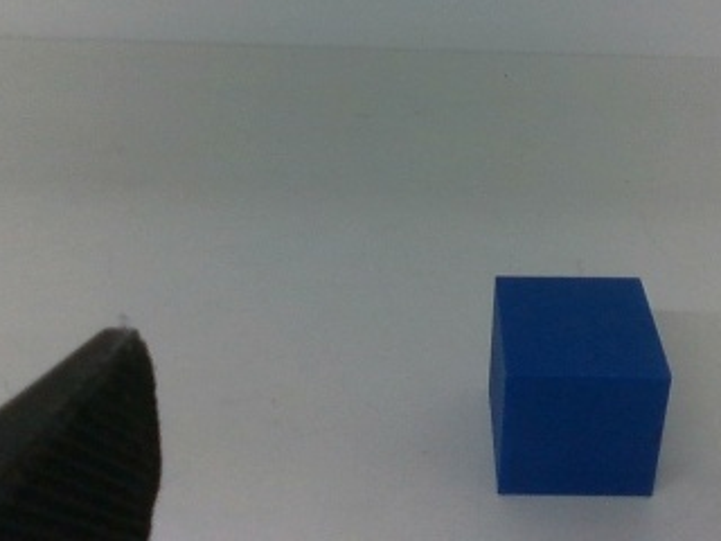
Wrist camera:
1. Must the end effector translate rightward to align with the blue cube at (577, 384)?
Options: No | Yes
Yes
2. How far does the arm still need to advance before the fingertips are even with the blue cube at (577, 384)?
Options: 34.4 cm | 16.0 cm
16.0 cm
